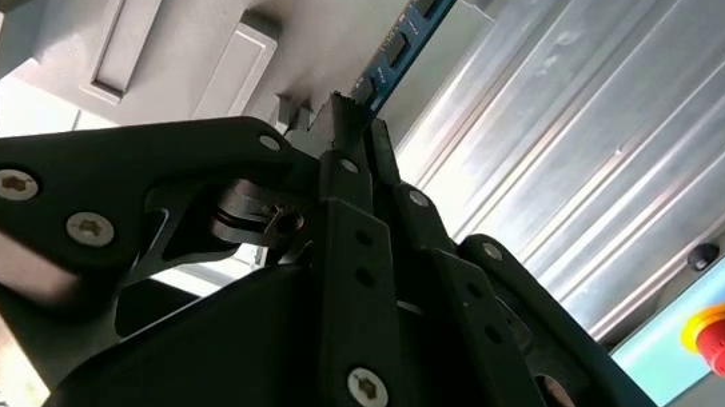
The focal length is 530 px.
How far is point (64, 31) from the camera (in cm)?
22.0
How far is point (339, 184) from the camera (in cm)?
11.3
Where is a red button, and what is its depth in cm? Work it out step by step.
Position in the image: (718, 340)
Opposite edges: (718, 322), (718, 374)
Apparent span = 374 - 322 = 52 px
True span ~ 2.6 cm
Depth = focal length * true span / apparent span = 530 * 2.6 / 52 = 26.5 cm
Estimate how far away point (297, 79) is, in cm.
23.2
